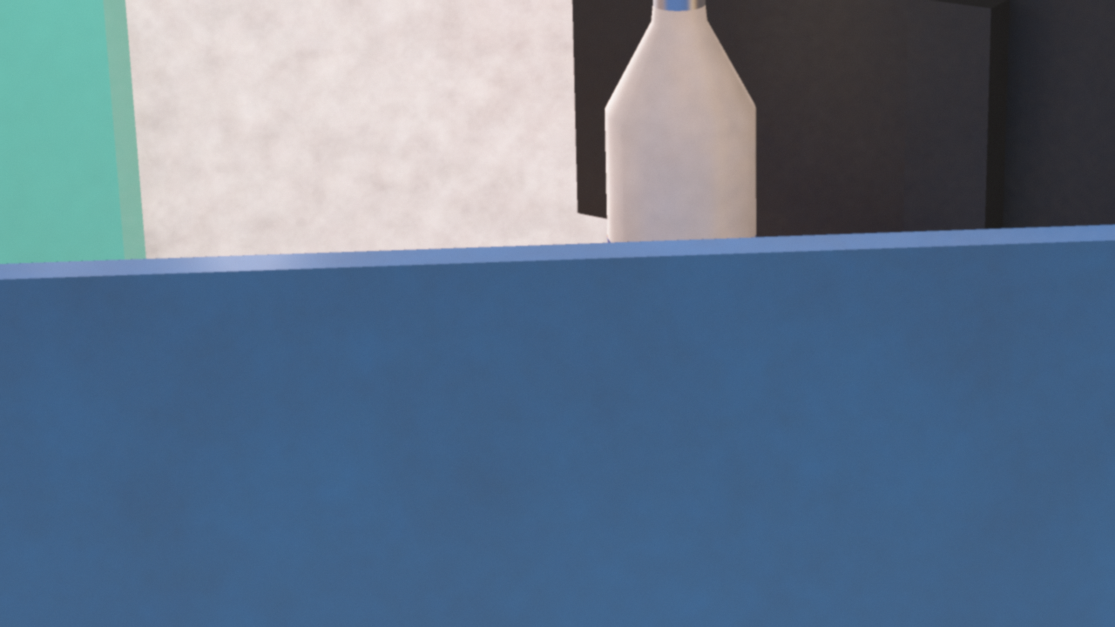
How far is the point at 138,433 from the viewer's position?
48.75 inches

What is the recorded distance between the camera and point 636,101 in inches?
65.14

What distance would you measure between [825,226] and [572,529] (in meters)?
0.620

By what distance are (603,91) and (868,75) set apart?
0.662 ft

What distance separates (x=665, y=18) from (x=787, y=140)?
8.34 inches

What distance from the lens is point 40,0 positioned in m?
3.555

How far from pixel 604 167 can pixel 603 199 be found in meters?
0.023

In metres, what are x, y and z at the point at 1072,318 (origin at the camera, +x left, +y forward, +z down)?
(-0.221, 1.234, 0.002)

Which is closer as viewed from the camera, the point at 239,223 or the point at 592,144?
the point at 592,144

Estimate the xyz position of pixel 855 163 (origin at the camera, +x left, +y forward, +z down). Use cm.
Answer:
(-18.8, 181.2, -9.5)

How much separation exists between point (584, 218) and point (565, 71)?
0.237 meters

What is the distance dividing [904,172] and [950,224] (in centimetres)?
5.6

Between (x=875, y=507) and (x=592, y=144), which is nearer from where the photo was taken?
(x=875, y=507)

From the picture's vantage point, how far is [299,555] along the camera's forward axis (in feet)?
4.137

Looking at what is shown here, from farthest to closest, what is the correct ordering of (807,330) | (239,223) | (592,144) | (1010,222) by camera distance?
(239,223), (592,144), (1010,222), (807,330)

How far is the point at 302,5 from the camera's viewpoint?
4.261 meters

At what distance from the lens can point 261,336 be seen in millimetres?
1225

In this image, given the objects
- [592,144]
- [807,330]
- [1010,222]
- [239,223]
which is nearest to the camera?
[807,330]

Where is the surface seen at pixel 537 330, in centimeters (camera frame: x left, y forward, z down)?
(0.8, 122.8, 0.7)

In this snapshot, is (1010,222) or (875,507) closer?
(875,507)

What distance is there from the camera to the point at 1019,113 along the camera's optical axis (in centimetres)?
173.5

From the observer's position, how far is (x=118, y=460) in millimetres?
1242

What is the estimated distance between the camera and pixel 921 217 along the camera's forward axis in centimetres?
176.6
